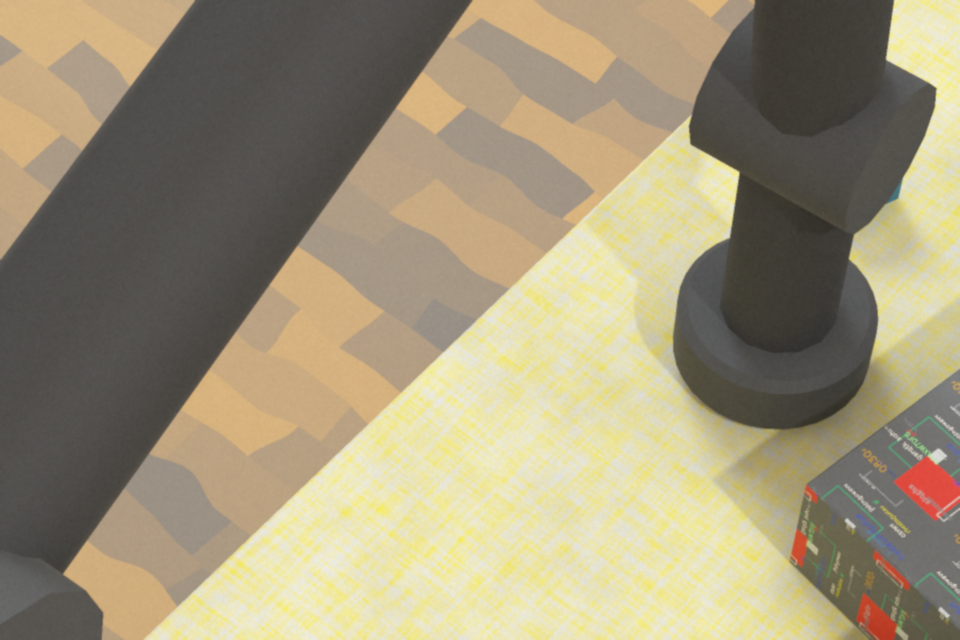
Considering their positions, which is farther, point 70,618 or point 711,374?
point 711,374

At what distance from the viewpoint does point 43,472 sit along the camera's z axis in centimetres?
51.9

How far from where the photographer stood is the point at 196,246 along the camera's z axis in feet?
1.75

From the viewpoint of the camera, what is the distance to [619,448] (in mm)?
1071

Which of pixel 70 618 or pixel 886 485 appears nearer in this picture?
pixel 70 618

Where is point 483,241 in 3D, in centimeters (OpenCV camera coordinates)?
(0.3, -7.1, 230.7)

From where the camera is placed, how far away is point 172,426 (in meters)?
2.19

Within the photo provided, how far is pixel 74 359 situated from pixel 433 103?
189.1 cm

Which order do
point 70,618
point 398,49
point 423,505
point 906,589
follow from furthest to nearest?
point 423,505
point 906,589
point 398,49
point 70,618

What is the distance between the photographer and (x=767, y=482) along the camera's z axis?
1061 millimetres

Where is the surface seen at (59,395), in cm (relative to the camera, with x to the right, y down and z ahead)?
(-8.6, 1.5, 52.0)

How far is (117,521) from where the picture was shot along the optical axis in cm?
213.4

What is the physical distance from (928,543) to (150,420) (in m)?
0.51

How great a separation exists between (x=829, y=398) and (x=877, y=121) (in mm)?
169

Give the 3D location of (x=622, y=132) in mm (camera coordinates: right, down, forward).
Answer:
(134, -176, 2382)

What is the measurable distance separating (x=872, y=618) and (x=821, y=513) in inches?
1.97

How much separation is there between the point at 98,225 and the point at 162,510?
1632mm

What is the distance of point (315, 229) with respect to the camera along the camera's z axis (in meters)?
2.31

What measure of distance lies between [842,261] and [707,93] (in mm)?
109

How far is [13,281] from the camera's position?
53.1 centimetres

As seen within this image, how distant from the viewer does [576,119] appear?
239.1 centimetres

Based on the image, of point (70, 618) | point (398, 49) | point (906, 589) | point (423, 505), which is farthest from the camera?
point (423, 505)
